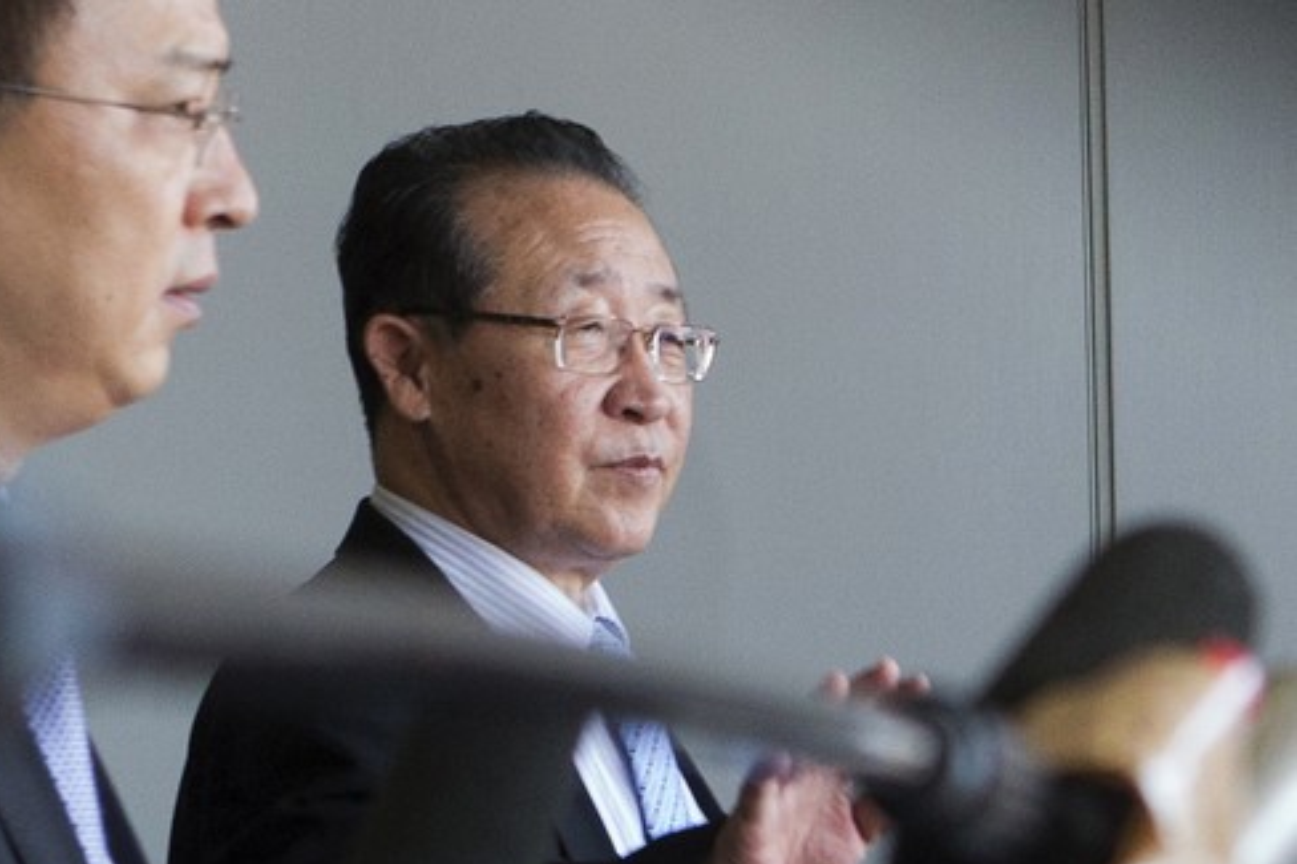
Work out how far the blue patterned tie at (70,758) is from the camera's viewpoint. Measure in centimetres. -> 160.7
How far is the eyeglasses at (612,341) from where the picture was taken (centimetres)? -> 224.8
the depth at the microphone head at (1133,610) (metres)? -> 1.128
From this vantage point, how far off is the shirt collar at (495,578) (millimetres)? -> 2185
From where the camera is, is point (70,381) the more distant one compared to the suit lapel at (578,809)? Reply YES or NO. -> NO
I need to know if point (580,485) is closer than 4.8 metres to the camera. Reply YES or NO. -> YES
